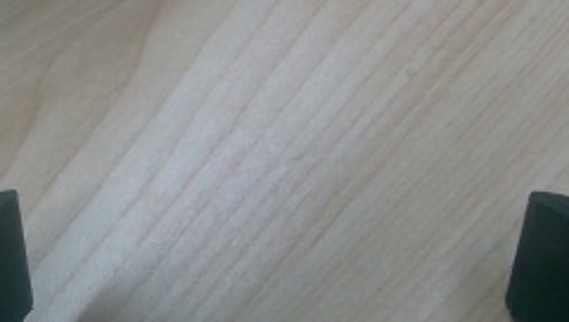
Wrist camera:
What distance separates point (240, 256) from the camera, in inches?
about 5 in
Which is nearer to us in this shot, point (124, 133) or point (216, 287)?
point (216, 287)
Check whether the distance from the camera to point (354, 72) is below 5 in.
nope
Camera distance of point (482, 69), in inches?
about 6 in
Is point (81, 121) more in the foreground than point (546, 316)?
nope
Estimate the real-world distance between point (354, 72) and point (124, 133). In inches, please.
about 3 in
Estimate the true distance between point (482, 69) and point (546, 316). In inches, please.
about 4 in
